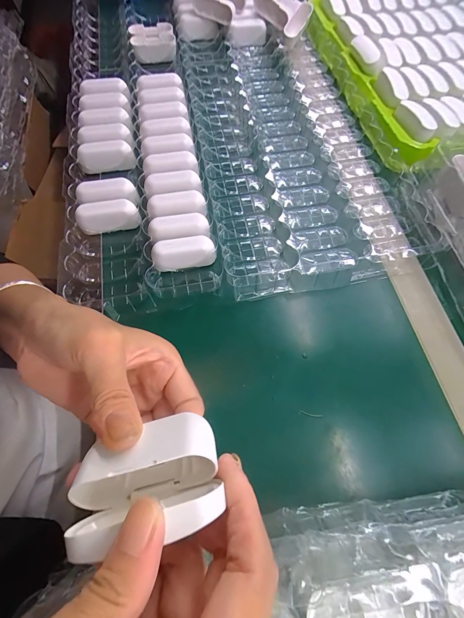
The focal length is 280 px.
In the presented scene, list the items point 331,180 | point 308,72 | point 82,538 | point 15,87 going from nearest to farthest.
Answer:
point 82,538
point 331,180
point 308,72
point 15,87

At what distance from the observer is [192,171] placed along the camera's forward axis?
31.9 cm

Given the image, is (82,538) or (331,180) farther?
(331,180)

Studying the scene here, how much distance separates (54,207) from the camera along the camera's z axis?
0.771 m

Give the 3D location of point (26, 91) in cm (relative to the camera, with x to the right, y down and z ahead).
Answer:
(-61.3, -64.8, 83.9)

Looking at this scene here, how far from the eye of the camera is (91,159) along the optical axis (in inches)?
13.02

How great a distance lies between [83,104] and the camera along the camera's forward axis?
36.2cm

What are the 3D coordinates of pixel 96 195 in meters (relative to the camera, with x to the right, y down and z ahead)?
(-0.147, -0.123, 0.304)

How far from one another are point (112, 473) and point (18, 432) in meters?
0.211

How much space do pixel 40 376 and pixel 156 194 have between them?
211mm

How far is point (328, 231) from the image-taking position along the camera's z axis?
0.320 m

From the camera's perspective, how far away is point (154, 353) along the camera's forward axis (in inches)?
7.08

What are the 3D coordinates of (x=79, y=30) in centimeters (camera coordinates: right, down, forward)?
(-23.4, -42.8, 43.2)

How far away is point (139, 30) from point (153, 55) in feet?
0.150

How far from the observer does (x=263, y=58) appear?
0.440m

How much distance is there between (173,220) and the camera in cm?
29.1

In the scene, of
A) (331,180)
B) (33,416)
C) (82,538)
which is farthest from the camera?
(331,180)

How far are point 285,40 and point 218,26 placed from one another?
0.375 feet

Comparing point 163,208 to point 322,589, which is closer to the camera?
point 322,589

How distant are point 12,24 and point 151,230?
115.9 cm

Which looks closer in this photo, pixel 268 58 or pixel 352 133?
pixel 352 133

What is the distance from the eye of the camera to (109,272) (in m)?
0.297
